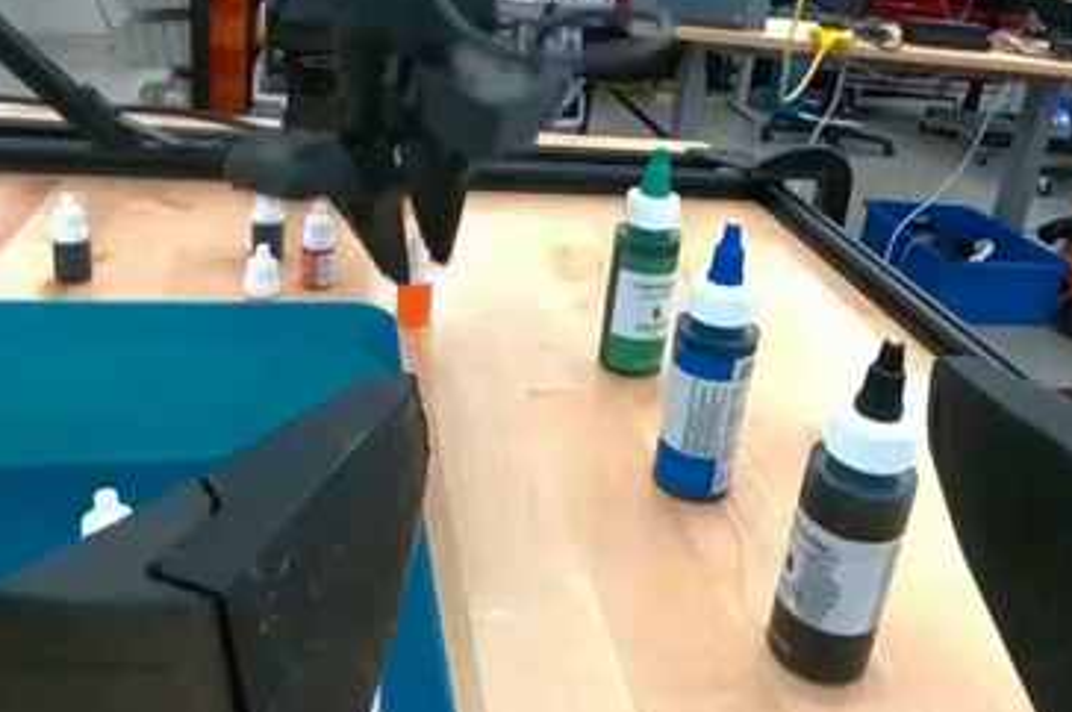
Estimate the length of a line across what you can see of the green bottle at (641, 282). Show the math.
True size ≈ 11.9 cm
Edges: (628, 375), (661, 151)
Size in the image = √((661 − 628)² + (375 − 151)²) = 226 px
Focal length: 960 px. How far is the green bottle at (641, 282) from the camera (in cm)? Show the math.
Depth = focal length × true size / size in the image = 960 × 11.9 / 226 = 50.5 cm
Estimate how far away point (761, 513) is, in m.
0.403
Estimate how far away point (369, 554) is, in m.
0.083
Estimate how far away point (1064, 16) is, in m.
3.368
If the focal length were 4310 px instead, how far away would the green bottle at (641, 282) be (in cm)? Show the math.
Depth = focal length × true size / size in the image = 4310 × 11.9 / 226 = 226.9 cm
